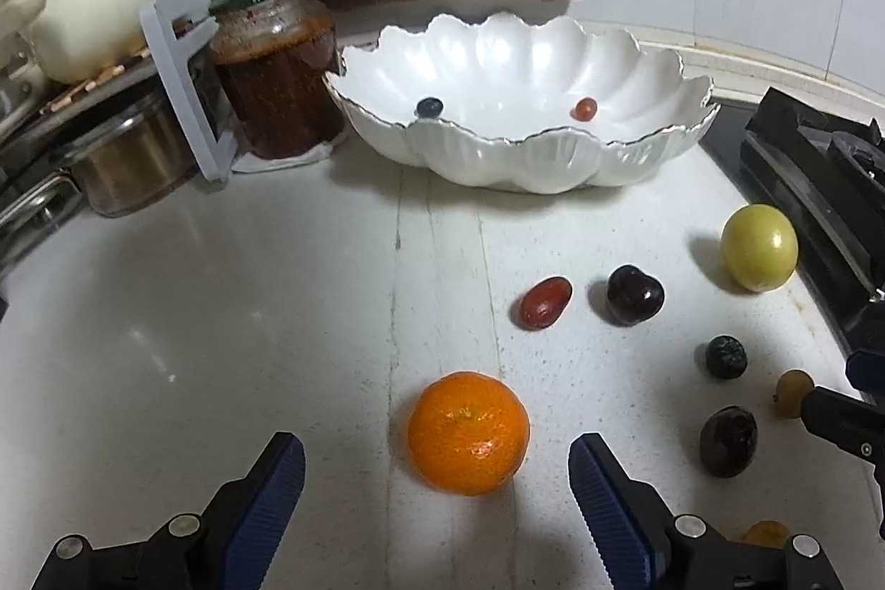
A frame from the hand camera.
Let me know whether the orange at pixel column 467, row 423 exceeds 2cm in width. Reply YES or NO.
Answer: YES
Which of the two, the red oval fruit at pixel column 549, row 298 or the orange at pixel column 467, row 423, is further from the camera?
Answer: the red oval fruit
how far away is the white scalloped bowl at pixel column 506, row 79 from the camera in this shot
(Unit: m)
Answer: 0.367m
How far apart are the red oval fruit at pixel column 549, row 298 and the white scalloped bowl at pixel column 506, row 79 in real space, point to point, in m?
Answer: 0.278m
